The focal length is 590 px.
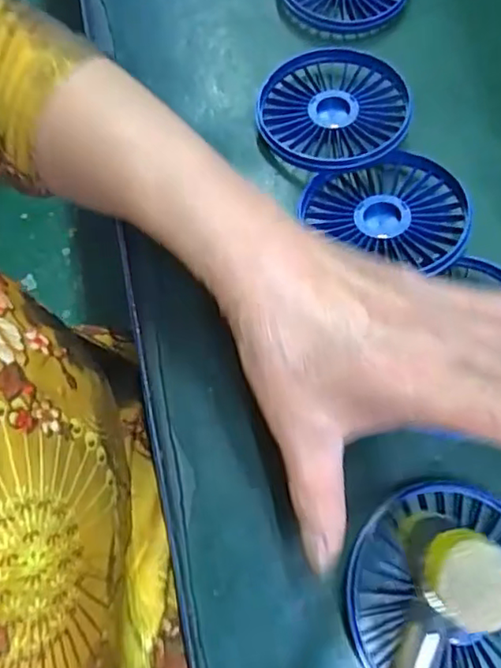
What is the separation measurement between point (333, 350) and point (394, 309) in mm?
28

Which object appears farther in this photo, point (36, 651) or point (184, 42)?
point (184, 42)

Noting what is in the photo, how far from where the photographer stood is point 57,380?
0.698 feet

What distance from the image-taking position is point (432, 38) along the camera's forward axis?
0.36 m

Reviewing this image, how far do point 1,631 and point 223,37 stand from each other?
1.082 feet

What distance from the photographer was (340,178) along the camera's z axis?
12.63 inches

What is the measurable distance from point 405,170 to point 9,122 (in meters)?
0.21

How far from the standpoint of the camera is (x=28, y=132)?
0.830ft

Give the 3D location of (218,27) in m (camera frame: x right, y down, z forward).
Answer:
(-0.021, -0.202, 0.360)

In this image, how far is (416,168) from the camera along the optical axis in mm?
315

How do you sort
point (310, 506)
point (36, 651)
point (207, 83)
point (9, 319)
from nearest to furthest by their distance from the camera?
point (36, 651), point (9, 319), point (310, 506), point (207, 83)

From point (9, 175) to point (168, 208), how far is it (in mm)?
102

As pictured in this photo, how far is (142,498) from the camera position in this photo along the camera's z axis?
296 mm

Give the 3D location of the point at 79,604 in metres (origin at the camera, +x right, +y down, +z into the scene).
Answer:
(-0.051, 0.079, 0.197)

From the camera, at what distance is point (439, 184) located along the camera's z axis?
0.31 m

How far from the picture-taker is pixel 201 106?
34.3 cm

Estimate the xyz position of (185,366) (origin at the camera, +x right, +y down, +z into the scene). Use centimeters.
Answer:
(-3.3, 1.4, 30.7)

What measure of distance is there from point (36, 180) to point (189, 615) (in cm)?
20.7

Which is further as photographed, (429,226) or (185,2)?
(185,2)

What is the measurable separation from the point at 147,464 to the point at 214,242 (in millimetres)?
137

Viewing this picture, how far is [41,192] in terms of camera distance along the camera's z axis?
0.29m

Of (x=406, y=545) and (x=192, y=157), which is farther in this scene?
(x=406, y=545)

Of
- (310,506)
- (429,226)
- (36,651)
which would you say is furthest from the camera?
(429,226)
